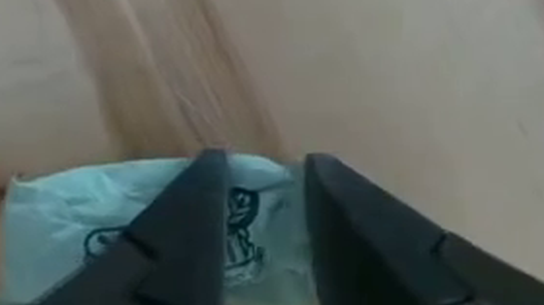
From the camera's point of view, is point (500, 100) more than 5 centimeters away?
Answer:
yes
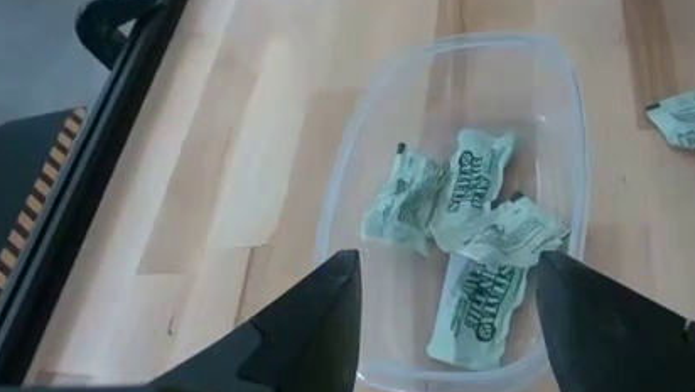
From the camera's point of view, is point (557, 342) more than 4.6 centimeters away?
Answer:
yes
